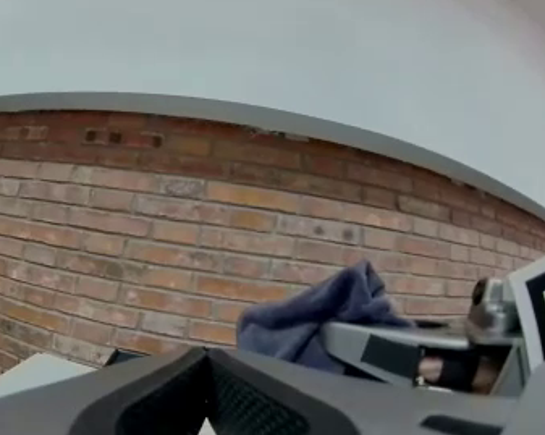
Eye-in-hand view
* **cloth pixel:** (321,309)
